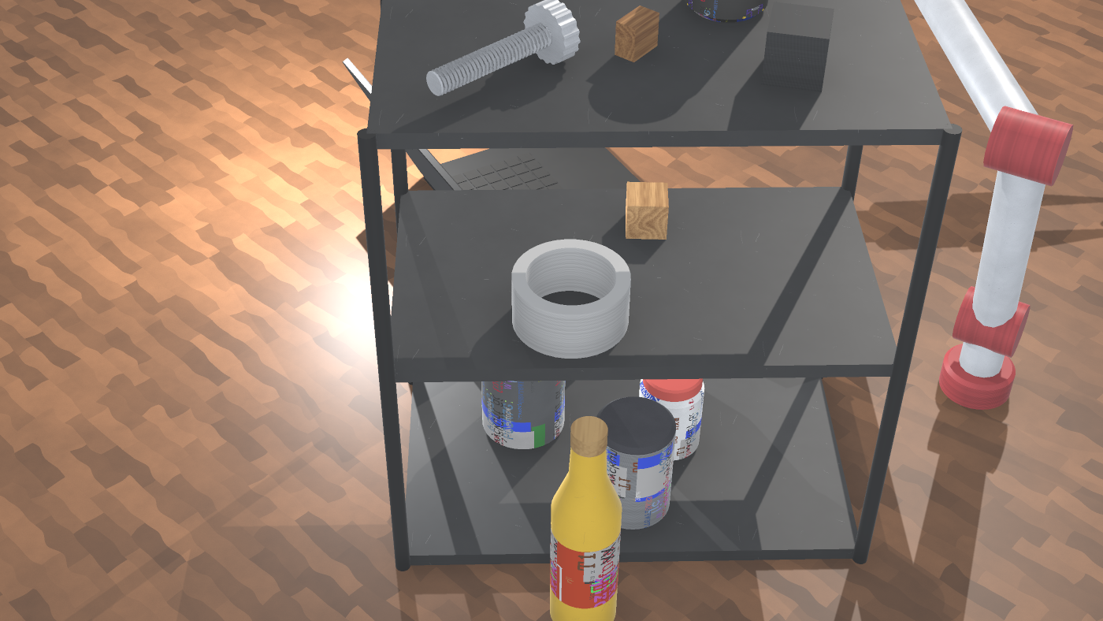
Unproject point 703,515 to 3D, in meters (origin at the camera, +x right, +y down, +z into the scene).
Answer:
(0.144, 0.195, 1.441)

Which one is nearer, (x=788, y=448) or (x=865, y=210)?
(x=788, y=448)

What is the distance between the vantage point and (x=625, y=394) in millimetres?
1566

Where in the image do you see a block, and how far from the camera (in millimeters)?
[647,210], 1364 millimeters

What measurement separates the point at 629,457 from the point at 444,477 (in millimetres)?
212

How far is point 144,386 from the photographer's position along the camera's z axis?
1.589 meters

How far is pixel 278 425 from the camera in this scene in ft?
5.074

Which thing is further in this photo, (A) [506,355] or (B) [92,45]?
(B) [92,45]

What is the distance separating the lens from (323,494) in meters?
1.476

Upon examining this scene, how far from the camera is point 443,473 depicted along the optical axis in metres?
1.480

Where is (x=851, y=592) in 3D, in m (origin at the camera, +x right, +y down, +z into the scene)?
(0.275, 0.258, 1.390)

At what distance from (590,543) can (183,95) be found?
1027 millimetres

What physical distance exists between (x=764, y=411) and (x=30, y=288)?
0.830 meters

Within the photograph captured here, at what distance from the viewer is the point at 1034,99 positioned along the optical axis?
2.024 m

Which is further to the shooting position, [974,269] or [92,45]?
[92,45]

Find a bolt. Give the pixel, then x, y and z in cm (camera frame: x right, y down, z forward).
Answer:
(538, 38), at (-1.0, -20.5, 114.3)

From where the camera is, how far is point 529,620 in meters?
1.363

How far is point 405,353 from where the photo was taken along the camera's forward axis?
1264 mm

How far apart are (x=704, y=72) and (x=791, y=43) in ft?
0.243
